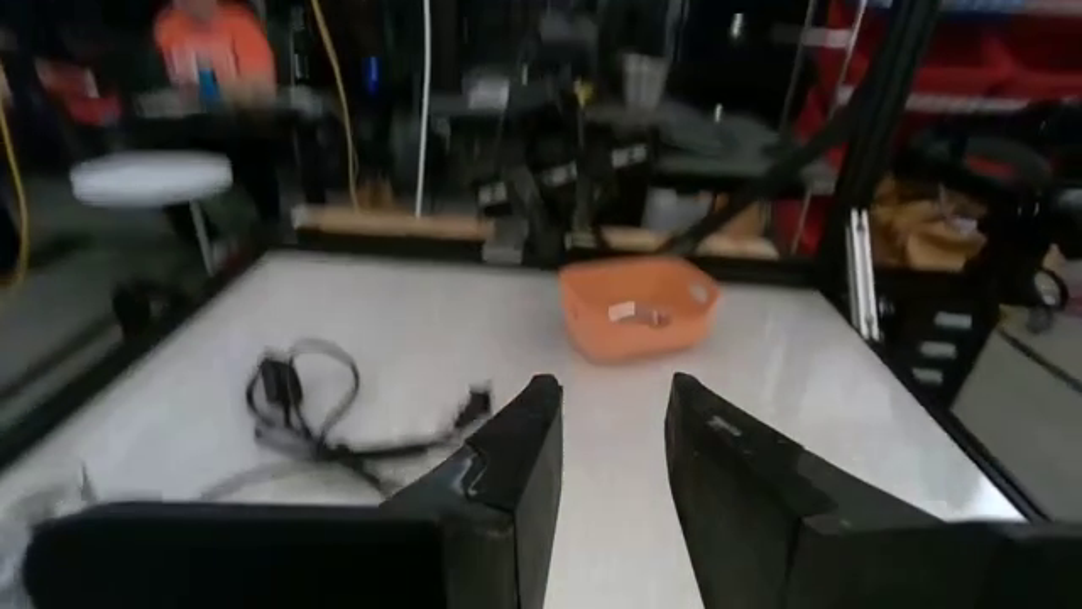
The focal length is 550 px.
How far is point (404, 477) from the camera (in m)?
0.383
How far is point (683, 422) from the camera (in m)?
0.089
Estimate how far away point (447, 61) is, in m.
0.996
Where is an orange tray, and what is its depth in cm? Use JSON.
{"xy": [639, 301], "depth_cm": 60.5}
